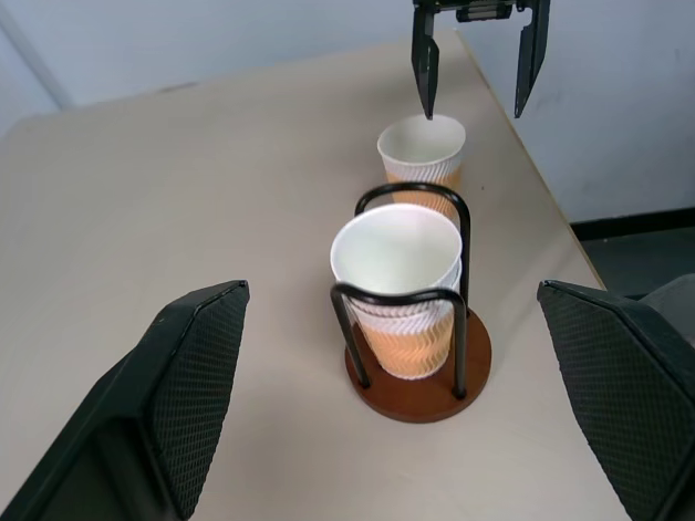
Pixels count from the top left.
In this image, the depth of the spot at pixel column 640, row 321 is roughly 0.073 m.
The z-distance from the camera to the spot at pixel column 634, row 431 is 0.070 m.
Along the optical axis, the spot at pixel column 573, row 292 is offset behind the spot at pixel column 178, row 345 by 0.022 m.
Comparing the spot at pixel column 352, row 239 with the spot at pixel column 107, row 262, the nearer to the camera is the spot at pixel column 352, row 239.
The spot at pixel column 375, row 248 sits 0.272 m from the camera.
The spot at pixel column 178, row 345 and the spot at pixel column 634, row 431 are 0.075 m apart.
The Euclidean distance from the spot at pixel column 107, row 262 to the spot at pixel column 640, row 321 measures 0.489 m.
